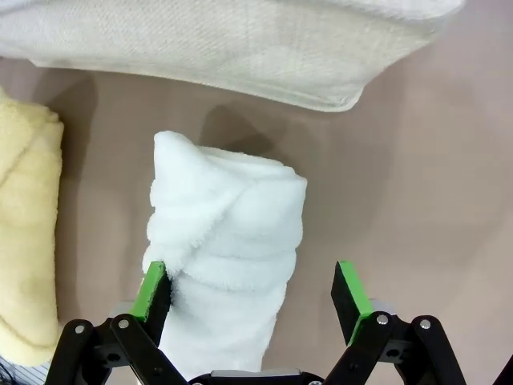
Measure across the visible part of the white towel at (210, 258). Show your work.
Actual span ≈ 7.3 cm
Opposite edges: (145, 252), (294, 266)
Apparent span = √((294 - 145)² + (266 - 252)²) = 150 px
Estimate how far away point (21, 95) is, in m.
0.187
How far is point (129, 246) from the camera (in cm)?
20.1
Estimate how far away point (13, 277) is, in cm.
15.0
